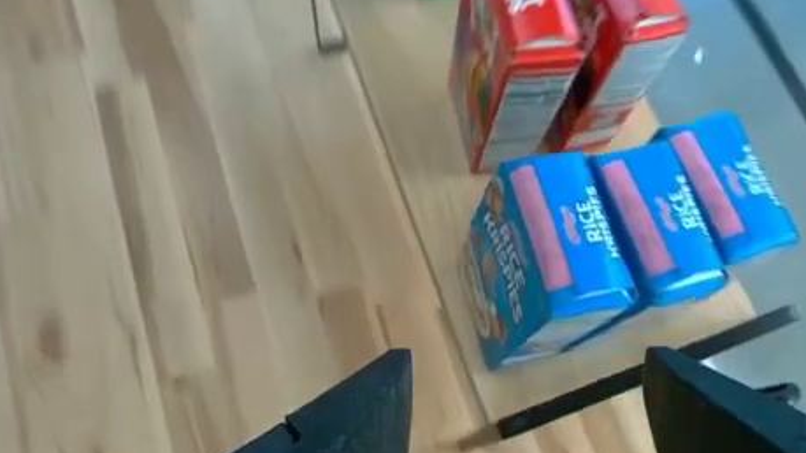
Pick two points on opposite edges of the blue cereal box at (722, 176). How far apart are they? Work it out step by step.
Real size ≈ 6.7 cm
Edges: (694, 123), (762, 251)
Size in the image = √((762 - 694)² + (251 - 123)²) = 145 px
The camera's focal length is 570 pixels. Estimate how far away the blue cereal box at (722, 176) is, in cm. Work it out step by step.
Depth = focal length × real size / size in the image = 570 × 6.7 / 145 = 26.3 cm
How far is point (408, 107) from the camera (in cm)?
38.6
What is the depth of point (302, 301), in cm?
47.8
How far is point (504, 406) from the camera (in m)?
0.331
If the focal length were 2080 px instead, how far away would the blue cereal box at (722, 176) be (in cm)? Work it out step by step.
Depth = focal length × real size / size in the image = 2080 × 6.7 / 145 = 96.1 cm
